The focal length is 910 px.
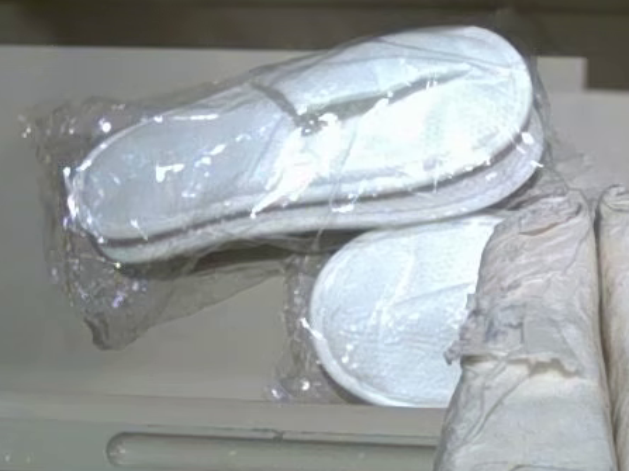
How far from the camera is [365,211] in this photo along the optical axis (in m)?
0.489

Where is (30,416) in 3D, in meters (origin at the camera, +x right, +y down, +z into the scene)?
(-0.100, 0.067, 0.351)

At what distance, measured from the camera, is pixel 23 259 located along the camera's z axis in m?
0.569

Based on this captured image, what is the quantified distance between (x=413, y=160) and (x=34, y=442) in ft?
0.773

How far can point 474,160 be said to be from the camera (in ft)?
1.563

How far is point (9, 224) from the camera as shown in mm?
578

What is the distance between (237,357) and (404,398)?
113 mm

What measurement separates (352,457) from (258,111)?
25.1cm

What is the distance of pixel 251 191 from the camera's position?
503mm

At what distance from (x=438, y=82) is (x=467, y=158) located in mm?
49

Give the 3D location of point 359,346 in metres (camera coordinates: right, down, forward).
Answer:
(0.025, 0.059, 0.469)

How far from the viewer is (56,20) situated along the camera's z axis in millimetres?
612

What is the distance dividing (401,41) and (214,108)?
0.368 feet

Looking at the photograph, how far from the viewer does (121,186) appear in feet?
1.733

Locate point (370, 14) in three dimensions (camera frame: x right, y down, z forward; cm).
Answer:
(3.7, -13.6, 56.4)

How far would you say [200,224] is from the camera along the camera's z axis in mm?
510

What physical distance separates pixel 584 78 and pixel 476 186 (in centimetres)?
11.0

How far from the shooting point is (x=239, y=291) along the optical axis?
532 millimetres
